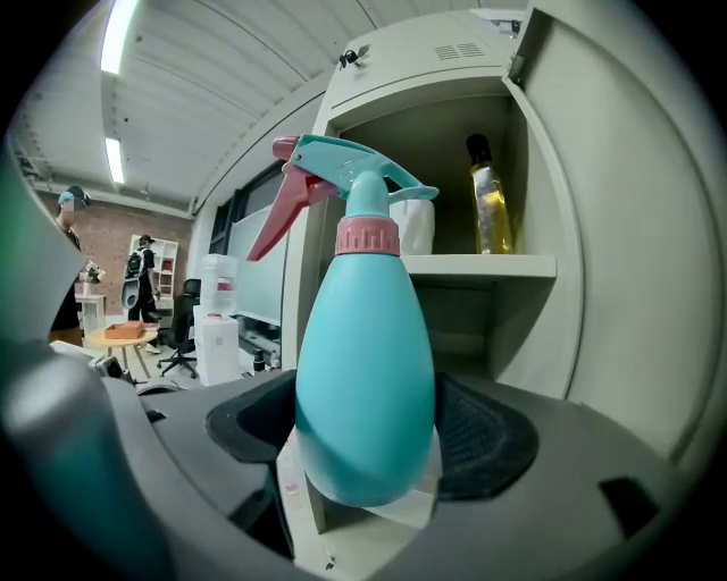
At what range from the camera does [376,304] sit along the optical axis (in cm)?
6.1

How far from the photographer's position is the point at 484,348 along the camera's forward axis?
41.4 centimetres

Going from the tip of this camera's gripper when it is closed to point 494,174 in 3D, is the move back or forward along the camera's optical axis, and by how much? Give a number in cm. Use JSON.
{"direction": "forward", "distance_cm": 6.5}

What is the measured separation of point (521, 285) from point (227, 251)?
3.095 meters

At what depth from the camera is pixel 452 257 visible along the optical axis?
0.544ft

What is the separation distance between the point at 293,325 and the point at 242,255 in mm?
2317

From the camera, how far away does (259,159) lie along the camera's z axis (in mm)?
1603

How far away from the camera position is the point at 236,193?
2129mm

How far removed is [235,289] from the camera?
1.157 m

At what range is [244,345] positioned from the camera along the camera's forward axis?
1.729 metres

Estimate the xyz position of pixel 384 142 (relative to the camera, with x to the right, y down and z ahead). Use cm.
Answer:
(2.8, -24.5, 23.4)

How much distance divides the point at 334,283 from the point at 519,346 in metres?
0.279

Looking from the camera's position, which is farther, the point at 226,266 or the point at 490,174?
the point at 226,266

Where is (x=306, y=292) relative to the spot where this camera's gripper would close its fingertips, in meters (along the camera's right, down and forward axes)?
(-0.065, -0.049, 0.087)

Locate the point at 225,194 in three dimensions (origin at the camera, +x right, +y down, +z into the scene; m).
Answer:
(-2.447, -1.626, 2.225)

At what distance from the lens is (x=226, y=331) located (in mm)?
1026

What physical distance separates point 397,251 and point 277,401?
0.079 meters

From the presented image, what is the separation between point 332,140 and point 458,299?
50.1cm

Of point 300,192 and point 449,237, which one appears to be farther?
point 449,237

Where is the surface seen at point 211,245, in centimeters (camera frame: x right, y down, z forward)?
(-291.0, -80.8, 250.0)

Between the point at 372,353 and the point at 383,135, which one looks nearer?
the point at 372,353

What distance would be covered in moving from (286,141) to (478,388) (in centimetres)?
14.1

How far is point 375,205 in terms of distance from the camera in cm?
7.0

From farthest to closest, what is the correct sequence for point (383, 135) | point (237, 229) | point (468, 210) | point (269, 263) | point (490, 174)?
point (237, 229) > point (269, 263) > point (468, 210) > point (383, 135) > point (490, 174)

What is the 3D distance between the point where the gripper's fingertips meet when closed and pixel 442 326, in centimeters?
45.2

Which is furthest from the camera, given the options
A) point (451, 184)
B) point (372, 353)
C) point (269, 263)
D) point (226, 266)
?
point (269, 263)

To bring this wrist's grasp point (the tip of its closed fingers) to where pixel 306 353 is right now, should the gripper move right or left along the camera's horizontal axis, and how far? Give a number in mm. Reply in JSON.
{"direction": "left", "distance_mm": 19}
